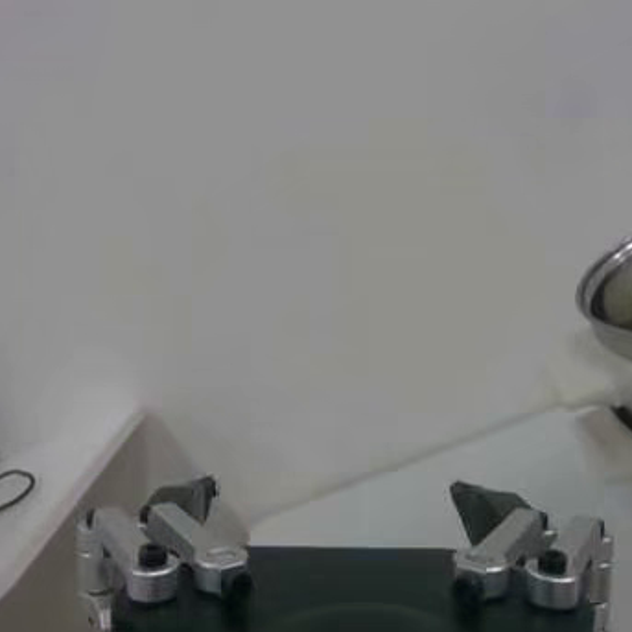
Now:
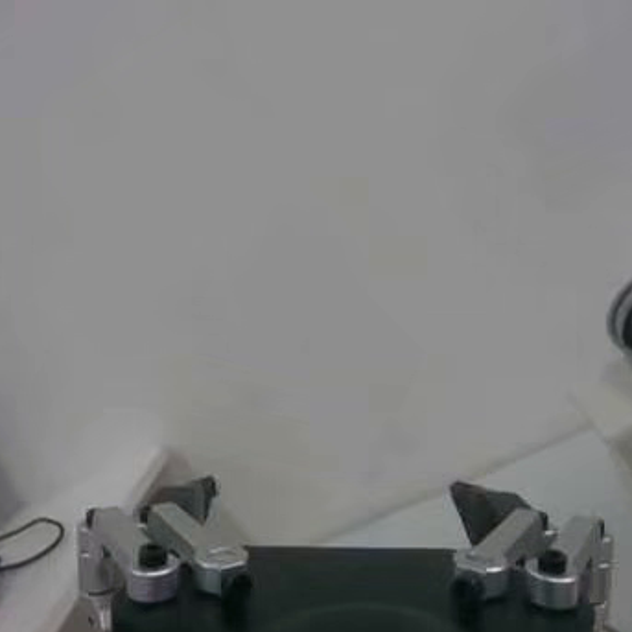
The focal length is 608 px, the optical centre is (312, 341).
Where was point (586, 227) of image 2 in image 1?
[568, 206]
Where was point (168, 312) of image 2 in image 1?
[148, 271]
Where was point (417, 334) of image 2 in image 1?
[395, 304]
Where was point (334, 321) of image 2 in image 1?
[314, 288]
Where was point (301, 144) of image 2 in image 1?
[288, 107]
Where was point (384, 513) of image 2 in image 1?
[354, 480]
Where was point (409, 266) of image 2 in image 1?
[391, 236]
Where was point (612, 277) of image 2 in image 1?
[590, 256]
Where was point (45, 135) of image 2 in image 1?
[28, 84]
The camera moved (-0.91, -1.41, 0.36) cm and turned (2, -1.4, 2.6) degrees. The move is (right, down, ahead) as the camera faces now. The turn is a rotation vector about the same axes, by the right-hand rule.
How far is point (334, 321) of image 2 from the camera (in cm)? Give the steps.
Match in image 1: (314, 288)
Lens distortion: small
With the camera's turn undone = (314, 288) rotated by (-2, 1.4, -2.6) degrees = (327, 309)
Shift in y = 309 - 321 = -12 px
Pixels from centre = 309 - 341 = -32 px
Depth = (focal length · move down - pixels from centre · move ahead) / shift = (608 · (-1.41) - (-32) · 0.36) / (-12) = (-857.28 - (-11.52)) / (-12) = -845.76 / (-12) = 70.5 cm
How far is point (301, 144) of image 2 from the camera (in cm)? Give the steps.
Match in image 1: (288, 107)
Lens distortion: small
With the camera's turn undone = (288, 107) rotated by (-2, 1.4, -2.6) degrees = (293, 132)
Shift in y = 132 - 144 = -12 px
Pixels from centre = 132 - 341 = -209 px
Depth = (focal length · move down - pixels from centre · move ahead) / shift = (608 · (-1.41) - (-209) · 0.36) / (-12) = (-857.28 - (-75.24)) / (-12) = -782.04 / (-12) = 65.2 cm
